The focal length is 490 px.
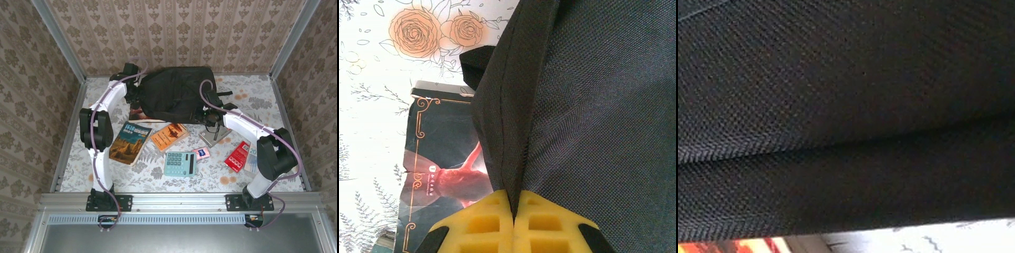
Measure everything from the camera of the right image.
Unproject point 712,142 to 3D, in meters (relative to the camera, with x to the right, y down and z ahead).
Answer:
(-0.033, 0.004, 0.120)

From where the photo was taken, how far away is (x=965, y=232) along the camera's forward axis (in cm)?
18.1

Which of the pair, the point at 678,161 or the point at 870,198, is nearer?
the point at 870,198

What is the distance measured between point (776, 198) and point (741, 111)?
0.023m

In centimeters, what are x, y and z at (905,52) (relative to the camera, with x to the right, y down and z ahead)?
(1.2, -1.5, 10.2)

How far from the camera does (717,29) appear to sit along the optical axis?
0.125 m

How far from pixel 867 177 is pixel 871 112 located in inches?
0.54

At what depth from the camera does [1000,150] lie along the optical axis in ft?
0.306

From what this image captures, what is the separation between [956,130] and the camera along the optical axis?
9.9 centimetres

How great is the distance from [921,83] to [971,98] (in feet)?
0.035

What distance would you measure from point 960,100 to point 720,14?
6.5 centimetres

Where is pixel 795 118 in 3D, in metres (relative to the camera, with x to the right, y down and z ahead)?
(-0.012, -0.002, 0.111)

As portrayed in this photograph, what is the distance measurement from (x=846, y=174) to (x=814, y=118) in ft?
0.048

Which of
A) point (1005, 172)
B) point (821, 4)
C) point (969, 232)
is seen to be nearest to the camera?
point (1005, 172)

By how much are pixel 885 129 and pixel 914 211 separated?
0.060ft

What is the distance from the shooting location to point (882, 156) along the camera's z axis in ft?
0.340

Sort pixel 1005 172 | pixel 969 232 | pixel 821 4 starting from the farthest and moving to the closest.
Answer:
pixel 969 232 > pixel 821 4 > pixel 1005 172

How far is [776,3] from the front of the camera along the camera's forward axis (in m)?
0.117

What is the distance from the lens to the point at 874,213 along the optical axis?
0.331ft

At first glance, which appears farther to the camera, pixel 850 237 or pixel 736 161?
pixel 850 237

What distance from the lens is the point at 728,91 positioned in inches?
4.75

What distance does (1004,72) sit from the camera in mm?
93

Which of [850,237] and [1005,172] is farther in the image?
[850,237]
